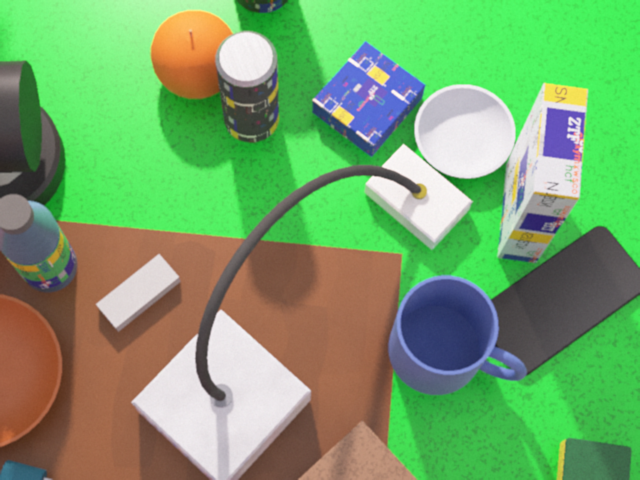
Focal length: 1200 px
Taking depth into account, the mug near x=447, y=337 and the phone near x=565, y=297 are 115 millimeters apart.
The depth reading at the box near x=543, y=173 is 952 millimeters.
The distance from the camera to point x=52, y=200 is 1129 millimeters.
